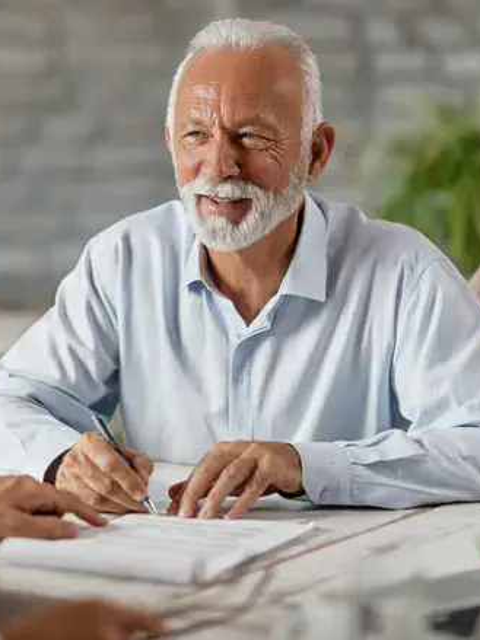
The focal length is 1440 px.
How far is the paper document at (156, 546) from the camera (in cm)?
157.9
